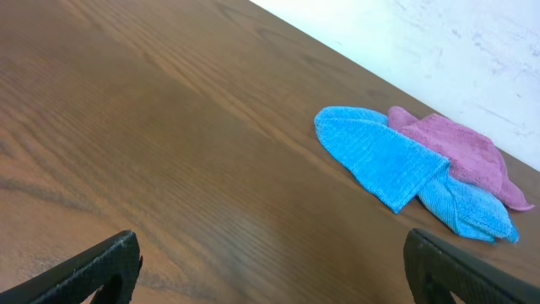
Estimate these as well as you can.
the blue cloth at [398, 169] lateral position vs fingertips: 6.4 inches to the right
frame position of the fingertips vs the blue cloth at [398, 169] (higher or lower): lower
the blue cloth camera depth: 13.4 inches
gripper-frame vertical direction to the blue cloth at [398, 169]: down
